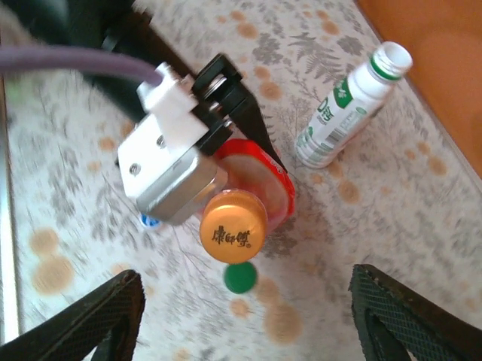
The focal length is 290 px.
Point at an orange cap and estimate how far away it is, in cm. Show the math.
Pixel: (233, 226)
Opposite edges: (224, 262), (243, 191)
Span in pixels = √((243 − 224)² + (262 − 191)²) = 73 px
True span ≈ 3.3 cm
Depth = focal length × true span / span in pixels = 290 × 3.3 / 73 = 13.1 cm
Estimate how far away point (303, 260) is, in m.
0.390
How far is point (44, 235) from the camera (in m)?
0.330
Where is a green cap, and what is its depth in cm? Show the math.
Pixel: (241, 277)
Opposite edges: (223, 281), (257, 275)
Span in pixels = √((257 − 223)² + (281 − 275)²) = 35 px
True span ≈ 4.2 cm
Depth = focal length × true span / span in pixels = 290 × 4.2 / 35 = 34.8 cm
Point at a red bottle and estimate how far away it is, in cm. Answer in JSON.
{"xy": [260, 177], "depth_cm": 16.5}
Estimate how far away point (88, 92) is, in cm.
42.1
